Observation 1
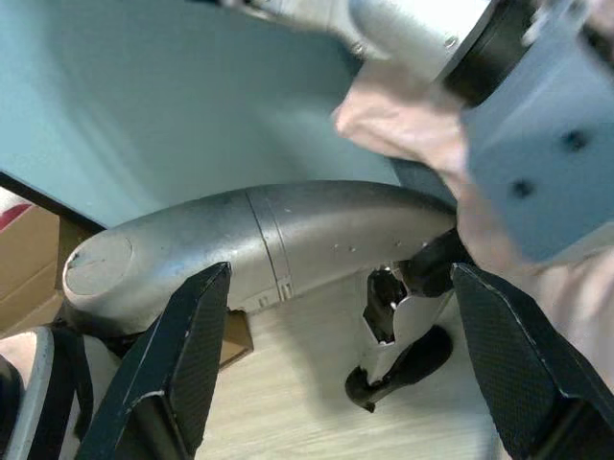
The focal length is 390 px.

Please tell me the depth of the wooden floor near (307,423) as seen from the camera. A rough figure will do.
Its depth is about 0.78 meters.
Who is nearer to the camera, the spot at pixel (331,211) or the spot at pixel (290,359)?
The nearer one is the spot at pixel (331,211).
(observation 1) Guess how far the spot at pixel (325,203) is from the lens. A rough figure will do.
That's 0.29 meters.
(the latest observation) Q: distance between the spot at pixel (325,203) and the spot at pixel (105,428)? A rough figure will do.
Looks like 0.24 meters.
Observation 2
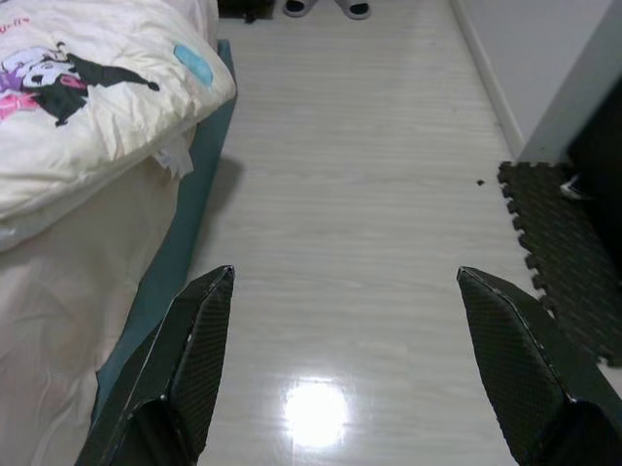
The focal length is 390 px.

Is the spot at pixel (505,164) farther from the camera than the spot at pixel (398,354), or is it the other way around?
My answer is the spot at pixel (505,164).
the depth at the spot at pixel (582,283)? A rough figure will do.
Depth: 0.89 meters.
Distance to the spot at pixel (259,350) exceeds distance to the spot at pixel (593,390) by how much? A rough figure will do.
The spot at pixel (259,350) sits 0.76 meters further back.
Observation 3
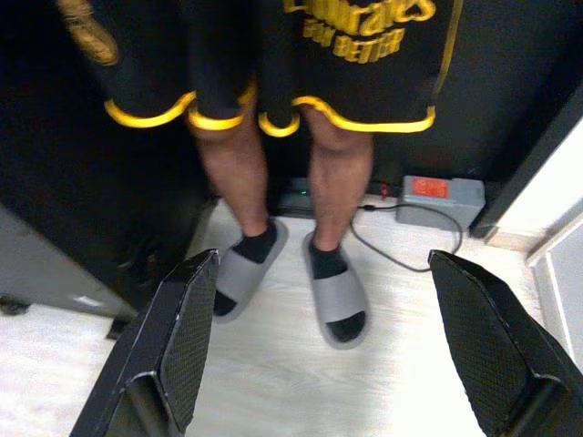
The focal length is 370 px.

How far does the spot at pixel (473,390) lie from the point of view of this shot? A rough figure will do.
Maybe 0.09 meters.
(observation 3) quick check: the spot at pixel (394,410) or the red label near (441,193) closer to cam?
Closer: the spot at pixel (394,410)
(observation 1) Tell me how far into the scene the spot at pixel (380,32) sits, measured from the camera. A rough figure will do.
Maybe 0.16 meters.
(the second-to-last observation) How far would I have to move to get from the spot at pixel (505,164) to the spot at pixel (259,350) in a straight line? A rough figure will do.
0.84 meters or so.
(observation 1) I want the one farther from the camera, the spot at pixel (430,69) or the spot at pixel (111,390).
The spot at pixel (430,69), by depth.
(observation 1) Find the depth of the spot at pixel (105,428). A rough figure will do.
Depth: 0.06 meters.
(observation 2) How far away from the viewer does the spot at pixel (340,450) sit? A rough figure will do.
I'd estimate 0.72 meters.
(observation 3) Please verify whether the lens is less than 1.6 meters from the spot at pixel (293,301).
yep
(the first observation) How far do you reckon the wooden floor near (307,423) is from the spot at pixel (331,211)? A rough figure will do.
About 0.63 meters, straight-line.
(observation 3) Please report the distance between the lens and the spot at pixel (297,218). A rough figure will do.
0.91 meters or so.
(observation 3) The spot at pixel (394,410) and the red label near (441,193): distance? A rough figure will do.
Around 0.44 meters, point to point.
